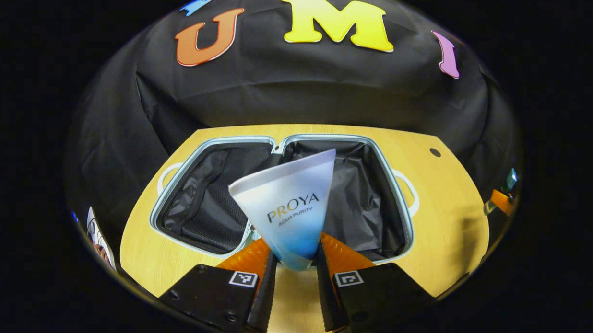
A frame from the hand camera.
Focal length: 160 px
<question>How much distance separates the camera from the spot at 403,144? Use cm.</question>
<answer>43.4</answer>
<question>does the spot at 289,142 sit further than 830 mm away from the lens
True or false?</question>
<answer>False.</answer>
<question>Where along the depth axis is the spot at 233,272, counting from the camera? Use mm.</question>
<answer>60</answer>
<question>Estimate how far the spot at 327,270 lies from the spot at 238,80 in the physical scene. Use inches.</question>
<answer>22.1</answer>
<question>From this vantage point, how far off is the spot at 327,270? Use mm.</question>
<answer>71</answer>
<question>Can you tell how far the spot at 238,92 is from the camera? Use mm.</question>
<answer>442</answer>
